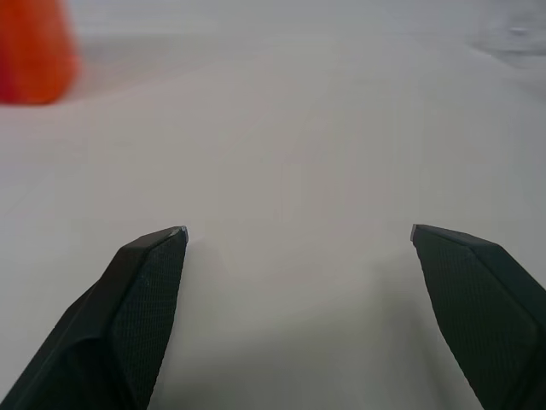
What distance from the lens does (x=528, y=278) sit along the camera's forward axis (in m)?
0.066

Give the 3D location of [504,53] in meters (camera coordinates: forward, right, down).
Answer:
(0.300, 0.207, -0.137)

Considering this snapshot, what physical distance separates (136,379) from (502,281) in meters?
0.073

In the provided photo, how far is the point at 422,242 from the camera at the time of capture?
0.313 feet

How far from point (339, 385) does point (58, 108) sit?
174mm

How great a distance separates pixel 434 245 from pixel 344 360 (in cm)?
4.0

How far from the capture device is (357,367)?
0.297ft

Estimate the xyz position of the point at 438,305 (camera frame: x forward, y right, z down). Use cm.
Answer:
(8.6, 4.2, 2.5)

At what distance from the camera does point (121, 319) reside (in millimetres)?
61

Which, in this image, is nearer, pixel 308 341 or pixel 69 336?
pixel 69 336

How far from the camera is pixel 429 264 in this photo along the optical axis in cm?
9.2

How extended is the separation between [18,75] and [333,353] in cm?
18.1

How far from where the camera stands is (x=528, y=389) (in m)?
0.062

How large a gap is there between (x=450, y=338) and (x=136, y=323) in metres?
0.071

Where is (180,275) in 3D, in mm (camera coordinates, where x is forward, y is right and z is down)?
(92, -25, 19)

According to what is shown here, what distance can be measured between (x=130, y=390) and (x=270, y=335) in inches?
1.58

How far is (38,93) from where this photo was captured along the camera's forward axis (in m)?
0.165

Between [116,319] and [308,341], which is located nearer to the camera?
[116,319]

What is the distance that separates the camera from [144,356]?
2.67 inches

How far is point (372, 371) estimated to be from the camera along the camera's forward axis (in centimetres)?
9.0

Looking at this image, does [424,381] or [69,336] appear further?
[424,381]
